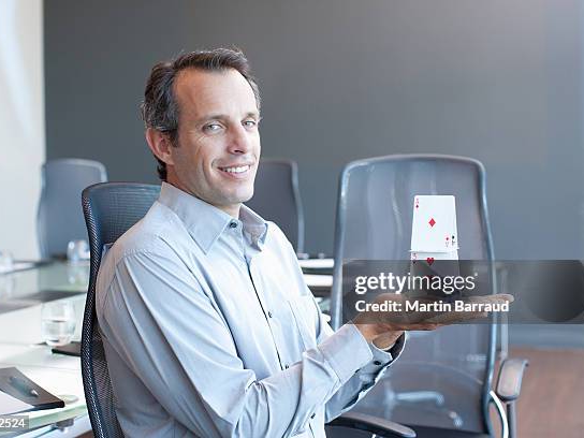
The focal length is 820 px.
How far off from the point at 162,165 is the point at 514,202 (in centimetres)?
410

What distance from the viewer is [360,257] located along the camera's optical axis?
2.25 metres

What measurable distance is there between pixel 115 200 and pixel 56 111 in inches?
201

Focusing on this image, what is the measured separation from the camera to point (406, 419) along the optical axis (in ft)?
7.45

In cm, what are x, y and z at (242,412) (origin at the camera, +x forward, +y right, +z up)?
(125, -8, -30)

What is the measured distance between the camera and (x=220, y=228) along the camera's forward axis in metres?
1.46

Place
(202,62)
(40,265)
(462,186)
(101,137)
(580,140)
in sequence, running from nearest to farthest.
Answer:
1. (202,62)
2. (462,186)
3. (40,265)
4. (580,140)
5. (101,137)

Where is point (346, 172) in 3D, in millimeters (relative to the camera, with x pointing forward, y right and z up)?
(2285, 150, 130)

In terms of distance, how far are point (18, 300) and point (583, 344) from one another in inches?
145

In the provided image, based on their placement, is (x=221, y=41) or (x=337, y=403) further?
(x=221, y=41)

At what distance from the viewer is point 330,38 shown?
18.5 feet

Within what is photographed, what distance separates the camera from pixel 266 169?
3.94 metres

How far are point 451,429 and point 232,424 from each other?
3.61 feet

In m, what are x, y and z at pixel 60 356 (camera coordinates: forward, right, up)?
(1.96, -0.55, -0.33)

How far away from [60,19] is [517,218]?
147 inches

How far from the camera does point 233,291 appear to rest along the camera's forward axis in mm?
1415

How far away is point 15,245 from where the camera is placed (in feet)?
20.1

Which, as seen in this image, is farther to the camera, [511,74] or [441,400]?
[511,74]

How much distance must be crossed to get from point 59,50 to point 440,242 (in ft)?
18.0

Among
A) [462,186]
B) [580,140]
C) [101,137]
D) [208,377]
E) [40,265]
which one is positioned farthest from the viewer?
[101,137]

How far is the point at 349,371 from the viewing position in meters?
1.33

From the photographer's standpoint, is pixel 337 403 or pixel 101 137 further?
pixel 101 137

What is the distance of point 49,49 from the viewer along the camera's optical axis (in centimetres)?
639
